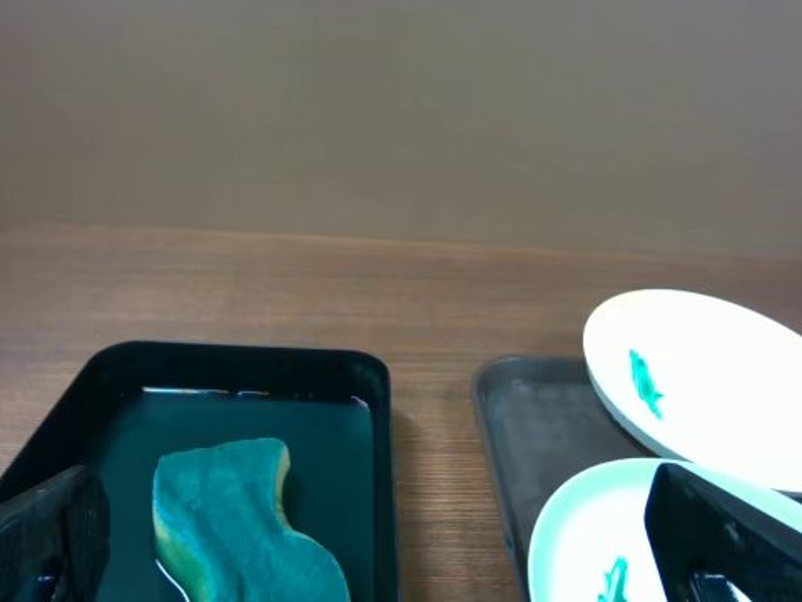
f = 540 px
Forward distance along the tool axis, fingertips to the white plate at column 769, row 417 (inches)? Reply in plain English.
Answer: Ignoring sideways offset, the white plate at column 769, row 417 is ahead of the fingertips along the tool axis by 9.1 in.
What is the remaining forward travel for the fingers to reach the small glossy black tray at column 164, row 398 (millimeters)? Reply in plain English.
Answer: Counting only the direction the gripper points, the small glossy black tray at column 164, row 398 is ahead of the jaw tips by 223 mm.
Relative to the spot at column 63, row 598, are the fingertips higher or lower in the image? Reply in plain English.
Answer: The fingertips are higher in the image.
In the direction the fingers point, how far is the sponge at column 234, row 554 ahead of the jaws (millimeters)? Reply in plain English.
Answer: The remaining forward travel before the fingers are even with the sponge at column 234, row 554 is 89 mm.
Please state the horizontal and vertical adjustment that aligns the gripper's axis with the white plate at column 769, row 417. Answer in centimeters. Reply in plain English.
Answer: The alignment correction needed for the white plate at column 769, row 417 in the gripper frame is 27.2 cm to the right and 16.4 cm down.
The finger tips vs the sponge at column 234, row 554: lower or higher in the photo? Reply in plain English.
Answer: In the photo, the finger tips appear higher than the sponge at column 234, row 554.
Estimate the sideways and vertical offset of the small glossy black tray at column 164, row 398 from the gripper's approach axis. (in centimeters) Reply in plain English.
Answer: To center the small glossy black tray at column 164, row 398 on the tool axis, the gripper moves 14.2 cm to the left and 14.3 cm down.
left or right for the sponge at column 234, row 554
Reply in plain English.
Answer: From the hand's current position, the sponge at column 234, row 554 is to the left.
